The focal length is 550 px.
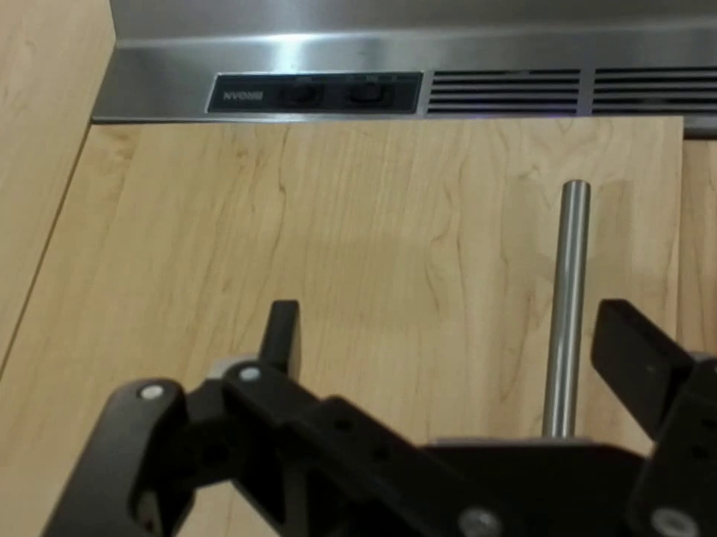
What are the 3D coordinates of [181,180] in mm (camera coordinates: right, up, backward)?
(-119, 59, -365)

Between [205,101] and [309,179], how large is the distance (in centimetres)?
10.4

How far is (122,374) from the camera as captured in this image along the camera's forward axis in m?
0.327

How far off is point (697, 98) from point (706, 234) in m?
0.079

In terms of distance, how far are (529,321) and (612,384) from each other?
12.8 centimetres

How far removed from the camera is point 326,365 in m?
0.298

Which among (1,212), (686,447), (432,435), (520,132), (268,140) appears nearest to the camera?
(686,447)

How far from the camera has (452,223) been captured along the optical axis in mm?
307

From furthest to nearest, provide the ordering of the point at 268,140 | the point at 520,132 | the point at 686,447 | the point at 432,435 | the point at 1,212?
the point at 1,212
the point at 268,140
the point at 520,132
the point at 432,435
the point at 686,447

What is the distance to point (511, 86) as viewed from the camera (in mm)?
327

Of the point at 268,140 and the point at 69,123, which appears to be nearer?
the point at 268,140

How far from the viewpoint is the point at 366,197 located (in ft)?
1.070

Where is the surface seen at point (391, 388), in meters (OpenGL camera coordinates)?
(0.017, -0.062, -0.285)

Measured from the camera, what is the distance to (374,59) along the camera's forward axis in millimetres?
358

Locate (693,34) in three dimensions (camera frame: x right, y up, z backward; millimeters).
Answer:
(187, 131, -310)

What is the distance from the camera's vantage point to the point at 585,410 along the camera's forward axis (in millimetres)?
259

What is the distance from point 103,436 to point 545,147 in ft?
0.913

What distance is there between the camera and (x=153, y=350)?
1.074 ft

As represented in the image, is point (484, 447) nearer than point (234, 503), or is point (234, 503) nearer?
point (484, 447)

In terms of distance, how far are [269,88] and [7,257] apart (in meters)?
0.219

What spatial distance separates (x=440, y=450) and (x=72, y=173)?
0.385m

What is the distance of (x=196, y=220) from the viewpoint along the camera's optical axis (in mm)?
351

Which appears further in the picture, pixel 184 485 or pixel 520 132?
pixel 520 132
